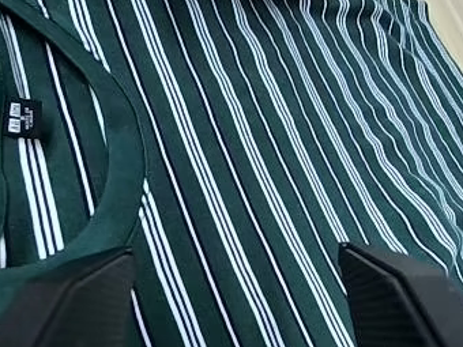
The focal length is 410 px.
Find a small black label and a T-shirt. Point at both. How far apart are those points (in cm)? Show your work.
Small black label: pixel (25, 110), depth ~ 15.7 cm
T-shirt: pixel (255, 110), depth ~ 22.8 cm
Gap across the image ~ 8.9 cm
Depth gap = 22.8 - 15.7 = 7.1 cm
Straight-line distance = sqrt(gap across the image**2 + depth gap**2) = sqrt(8.9**2 + 7.1**2) = 11.4 cm
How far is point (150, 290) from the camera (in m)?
0.154
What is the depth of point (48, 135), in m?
0.162
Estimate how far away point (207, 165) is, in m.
0.195
